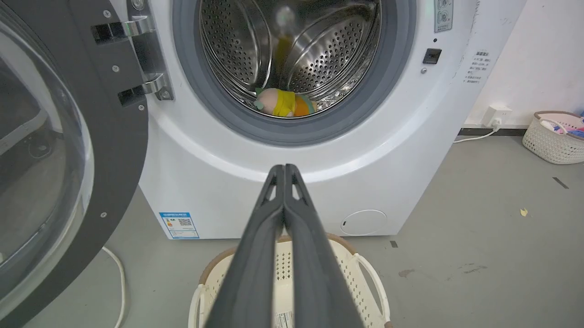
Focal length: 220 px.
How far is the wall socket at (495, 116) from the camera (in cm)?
93.3
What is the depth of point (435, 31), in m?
0.309
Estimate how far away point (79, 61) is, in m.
0.223
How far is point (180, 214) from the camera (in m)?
0.511
